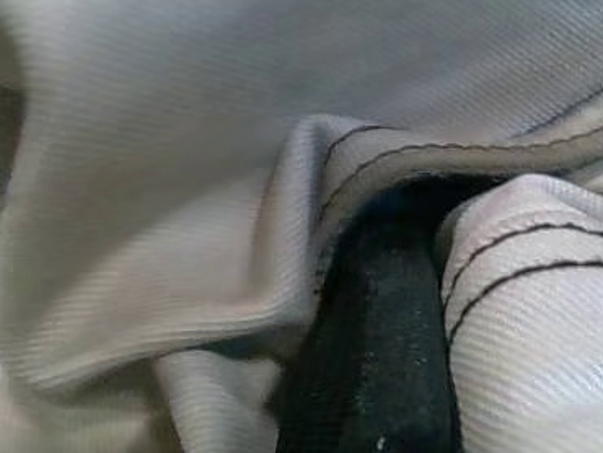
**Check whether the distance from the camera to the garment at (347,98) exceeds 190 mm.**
nope

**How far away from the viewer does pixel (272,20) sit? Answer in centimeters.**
~7.9 cm

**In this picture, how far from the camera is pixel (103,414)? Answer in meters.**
~0.081 m

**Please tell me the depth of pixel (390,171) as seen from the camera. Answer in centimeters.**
~7.8 cm

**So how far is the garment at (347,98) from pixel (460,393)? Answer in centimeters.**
~4.3 cm

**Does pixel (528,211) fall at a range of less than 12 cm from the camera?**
yep

